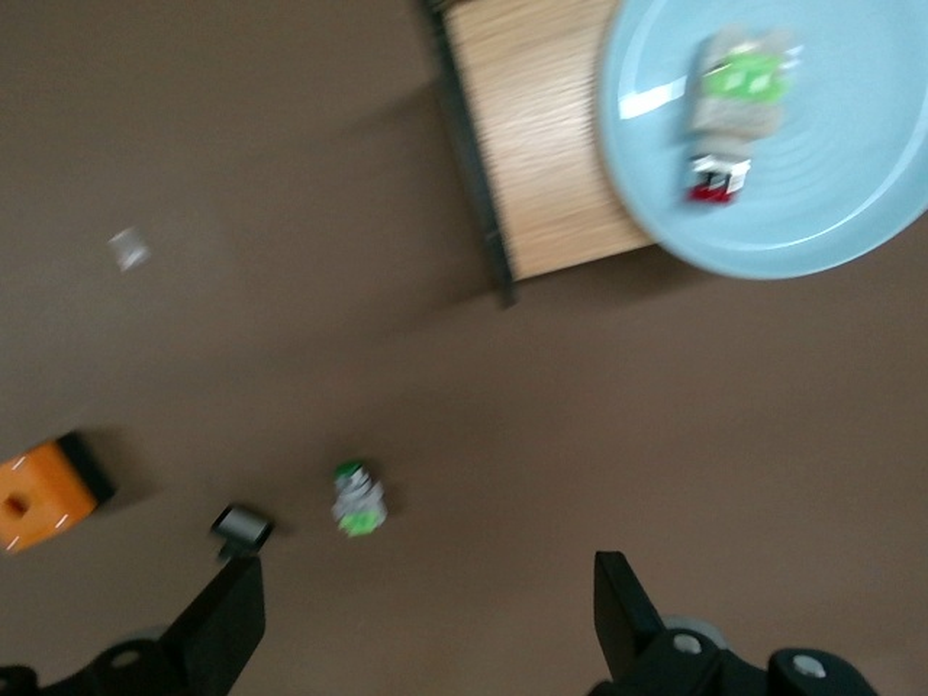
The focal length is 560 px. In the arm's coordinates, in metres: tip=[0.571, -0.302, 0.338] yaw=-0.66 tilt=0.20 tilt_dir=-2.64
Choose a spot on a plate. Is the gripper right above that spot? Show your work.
Plate: pixel (835, 184)
Going straight down, the gripper lands at: (488, 318)
Gap right in the picture ≈ 0.196 m
Gap up in the picture ≈ 0.108 m
Picture right, in the arm's axes = (cos(yaw), sin(yaw)) = (cos(-0.66), sin(-0.66)) = (0.790, -0.613)
Picture up, in the arm's axes = (-sin(yaw), cos(yaw)) = (0.613, 0.790)
Move = gap right × picture right + gap up × picture up = 0.196 × (0.790, -0.613) + 0.108 × (0.613, 0.790) = (0.221, -0.035) m
Goal = tip + move = (0.571, -0.302) + (0.221, -0.035) = (0.792, -0.337) m
Length of the move = √(0.221² + (-0.035)²) = 0.224 m
Lined up (within 0.02 m)? 0.224 ≥ 0.02, so no
